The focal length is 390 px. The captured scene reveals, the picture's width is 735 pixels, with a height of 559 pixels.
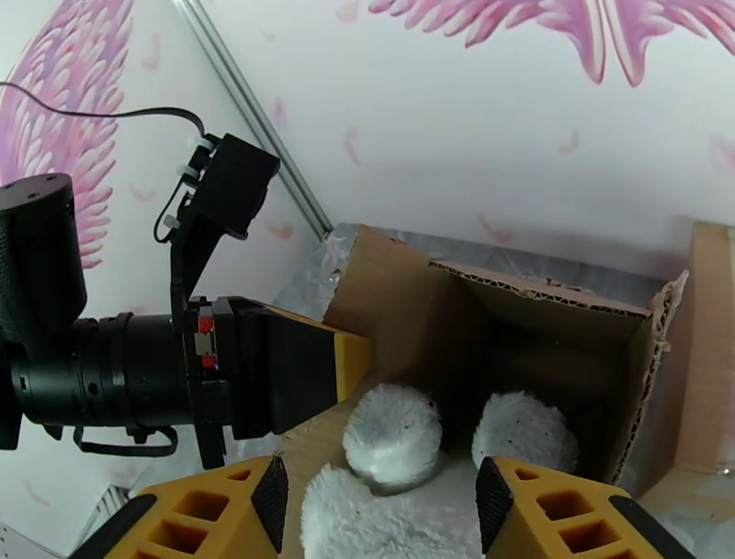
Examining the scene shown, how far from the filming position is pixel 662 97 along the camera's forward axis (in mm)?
261

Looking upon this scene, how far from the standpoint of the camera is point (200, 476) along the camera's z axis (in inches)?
2.80

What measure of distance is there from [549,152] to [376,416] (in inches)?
14.27

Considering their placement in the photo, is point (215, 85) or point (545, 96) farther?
point (215, 85)

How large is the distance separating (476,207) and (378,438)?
16.69 inches

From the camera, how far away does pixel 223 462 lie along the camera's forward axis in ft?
0.46

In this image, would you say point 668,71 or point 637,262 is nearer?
point 668,71

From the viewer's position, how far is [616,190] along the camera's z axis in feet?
1.24

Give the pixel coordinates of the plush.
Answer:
(395, 441)

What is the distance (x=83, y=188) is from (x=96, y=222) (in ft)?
0.21

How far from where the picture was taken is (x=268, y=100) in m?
0.63

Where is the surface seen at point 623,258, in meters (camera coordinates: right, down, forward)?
(0.325, -0.032, 0.439)

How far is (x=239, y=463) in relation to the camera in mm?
80

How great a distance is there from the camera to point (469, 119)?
1.447ft

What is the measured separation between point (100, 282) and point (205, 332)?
55.5 cm

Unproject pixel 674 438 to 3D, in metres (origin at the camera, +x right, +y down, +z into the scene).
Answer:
(0.193, 0.102, 0.176)

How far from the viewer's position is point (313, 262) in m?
0.74

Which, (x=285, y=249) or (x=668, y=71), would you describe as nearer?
(x=668, y=71)
